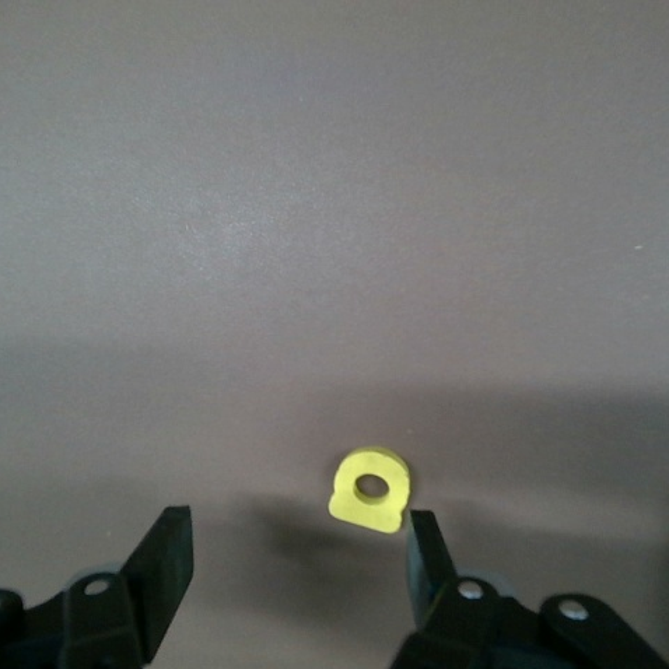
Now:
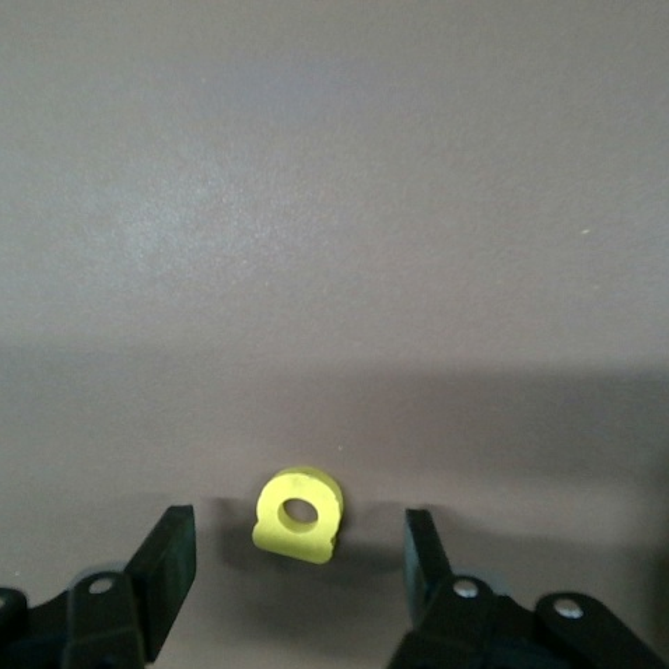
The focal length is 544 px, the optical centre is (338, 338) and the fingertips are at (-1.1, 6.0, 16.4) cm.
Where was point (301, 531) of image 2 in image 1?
[374, 503]
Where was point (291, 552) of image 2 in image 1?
[364, 521]
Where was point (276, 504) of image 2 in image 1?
[352, 478]
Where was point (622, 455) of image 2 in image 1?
[646, 465]
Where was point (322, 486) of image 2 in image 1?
[394, 464]
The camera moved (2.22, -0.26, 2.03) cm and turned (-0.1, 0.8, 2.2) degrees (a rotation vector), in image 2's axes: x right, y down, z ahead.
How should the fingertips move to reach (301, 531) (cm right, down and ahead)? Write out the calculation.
Match in image 1: (374, 503)
Lens distortion: small
Without the rotation = (374, 503) rotated by (0.1, -0.8, -2.2) degrees = (373, 500)
Disparity in x = 373 - 301 = 72 px
Pixels from centre = 373 - 338 = 35 px
Depth = (focal length * move right - pixels from centre * move ahead) / disparity = (544 * 2.22 - 35 * 2.03) / 72 = (1207.68 - 71.05) / 72 = 1136.63 / 72 = 15.8 cm
Right of the camera = (x - centre x) * depth / focal length = (301 - 338) * 15.8 / 544 = -1.1 cm
Down from the camera = (y - centre y) * depth / focal length = (531 - 338) * 15.8 / 544 = 5.6 cm
Offset = (right, down, depth) - fingertips = (-1.1, 5.6, 15.8) - (-1.1, 6.0, 16.4) = (0.0, -0.4, -0.6) cm
Between the fingers? yes
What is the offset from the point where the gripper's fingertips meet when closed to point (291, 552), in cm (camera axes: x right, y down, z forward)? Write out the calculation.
Match in image 1: (364, 521)
Lens distortion: small
Without the rotation = (364, 521) rotated by (0.1, -0.8, -2.2) degrees = (363, 519)
Disparity in x = 363 - 291 = 72 px
Pixels from centre = 363 - 338 = 25 px
Depth = (focal length * move right - pixels from centre * move ahead) / disparity = (544 * 2.22 - 25 * 2.03) / 72 = (1207.68 - 50.75) / 72 = 1156.93 / 72 = 16.1 cm
Right of the camera = (x - centre x) * depth / focal length = (291 - 338) * 16.1 / 544 = -1.4 cm
Down from the camera = (y - centre y) * depth / focal length = (552 - 338) * 16.1 / 544 = 6.3 cm
Offset = (right, down, depth) - fingertips = (-1.4, 6.3, 16.1) - (-1.1, 6.0, 16.4) = (-0.3, 0.3, -0.3) cm
Between the fingers? yes
